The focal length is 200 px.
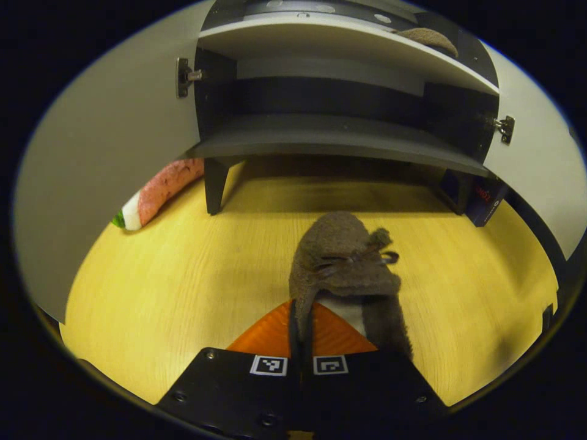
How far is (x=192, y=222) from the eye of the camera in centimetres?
28.3

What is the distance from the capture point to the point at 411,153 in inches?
8.24

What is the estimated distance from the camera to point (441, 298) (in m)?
0.17

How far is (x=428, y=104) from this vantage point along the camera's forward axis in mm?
327

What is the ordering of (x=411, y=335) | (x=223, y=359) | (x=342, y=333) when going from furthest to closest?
1. (x=411, y=335)
2. (x=342, y=333)
3. (x=223, y=359)

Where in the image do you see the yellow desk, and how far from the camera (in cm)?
(167, 288), 19.1 cm

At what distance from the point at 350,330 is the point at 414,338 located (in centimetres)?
12.5

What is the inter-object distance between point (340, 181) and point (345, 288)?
28.8 centimetres

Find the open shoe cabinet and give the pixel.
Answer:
[332,137]

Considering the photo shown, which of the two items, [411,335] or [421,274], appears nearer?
[411,335]

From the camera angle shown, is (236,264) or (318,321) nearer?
(318,321)

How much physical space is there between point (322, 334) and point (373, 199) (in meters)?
0.29

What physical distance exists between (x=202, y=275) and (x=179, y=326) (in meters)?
0.08

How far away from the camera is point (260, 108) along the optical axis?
403 millimetres

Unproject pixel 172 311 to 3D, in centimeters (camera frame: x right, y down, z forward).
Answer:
(-14.0, 11.7, 16.7)

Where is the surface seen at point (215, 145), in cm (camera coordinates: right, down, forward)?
(-9.2, -10.0, 20.3)

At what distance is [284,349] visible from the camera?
0.08 m

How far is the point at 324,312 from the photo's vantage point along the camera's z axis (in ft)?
0.39

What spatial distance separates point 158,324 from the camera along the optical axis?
0.495 ft

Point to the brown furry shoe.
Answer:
[345, 263]
